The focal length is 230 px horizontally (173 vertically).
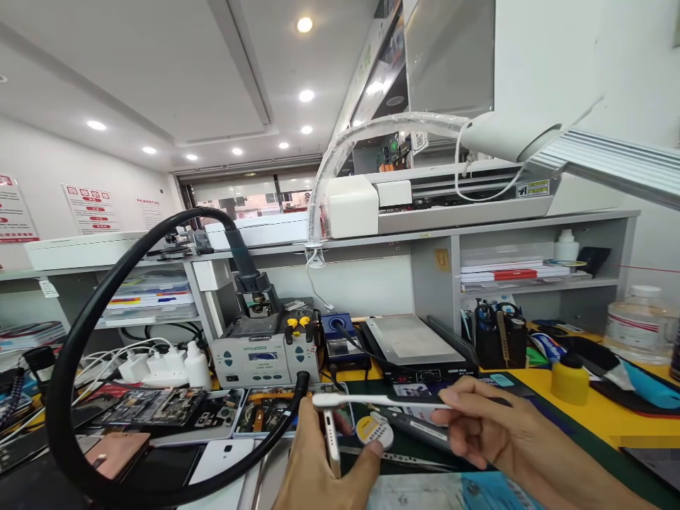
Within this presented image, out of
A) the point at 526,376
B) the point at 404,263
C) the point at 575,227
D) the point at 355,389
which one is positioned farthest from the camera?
the point at 404,263

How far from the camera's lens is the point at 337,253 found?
25.63 inches

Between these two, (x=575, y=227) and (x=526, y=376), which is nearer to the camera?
(x=526, y=376)

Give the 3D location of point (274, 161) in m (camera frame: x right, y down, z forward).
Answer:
(-1.136, -2.127, 3.745)

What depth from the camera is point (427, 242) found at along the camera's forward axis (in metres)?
0.564

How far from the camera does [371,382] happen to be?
0.442m

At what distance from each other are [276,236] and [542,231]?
1.938ft

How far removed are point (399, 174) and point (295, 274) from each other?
443mm

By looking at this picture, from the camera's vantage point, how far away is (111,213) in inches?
98.32

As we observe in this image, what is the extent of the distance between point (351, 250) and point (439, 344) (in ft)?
1.110

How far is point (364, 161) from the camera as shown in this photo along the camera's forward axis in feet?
6.863

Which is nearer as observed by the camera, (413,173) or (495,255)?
(413,173)

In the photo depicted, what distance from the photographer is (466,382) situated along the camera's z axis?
10.77 inches

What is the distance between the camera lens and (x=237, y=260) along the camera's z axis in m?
0.399

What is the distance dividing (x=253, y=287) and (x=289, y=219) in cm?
19.5

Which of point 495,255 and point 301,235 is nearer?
point 301,235

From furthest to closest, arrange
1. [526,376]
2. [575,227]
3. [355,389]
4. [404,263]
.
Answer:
[404,263]
[575,227]
[526,376]
[355,389]

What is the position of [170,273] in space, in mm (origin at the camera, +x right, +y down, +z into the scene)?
(-379, 55, 449)

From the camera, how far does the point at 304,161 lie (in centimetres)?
404.3

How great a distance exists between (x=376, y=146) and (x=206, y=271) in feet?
6.436

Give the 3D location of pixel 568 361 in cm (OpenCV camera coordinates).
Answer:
(33.6, 21.3, 40.8)

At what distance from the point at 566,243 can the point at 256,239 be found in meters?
0.677

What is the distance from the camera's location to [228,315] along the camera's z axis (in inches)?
21.86
